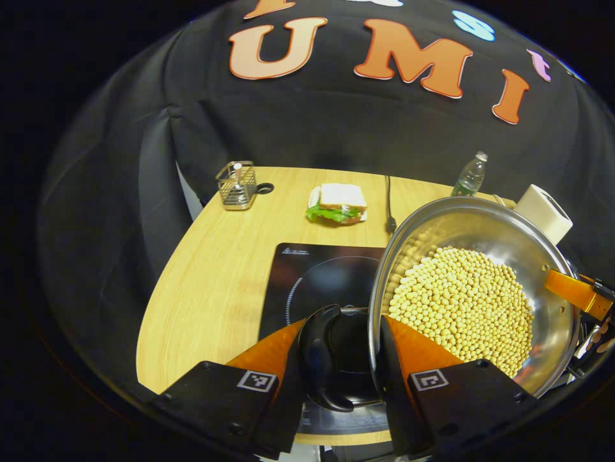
Prompt: quick check: the sandwich near 336,205 or the black induction cooktop near 316,276 closer to cam?
Response: black induction cooktop

Prompt: What's the depth to the surface at 307,246 (m)? Just the number.
Response: 0.343

Prompt: please estimate depth for the steel pot near 476,224
[m] Just the number.
Response: 0.180

Prompt: Which is at less depth: the surface at 381,239 or the surface at 219,346?
Response: surface at 219,346

Prompt: For this image, is the camera closer to the surface at 412,90 or not, when compared with the surface at 218,355? (yes/no)
Response: no

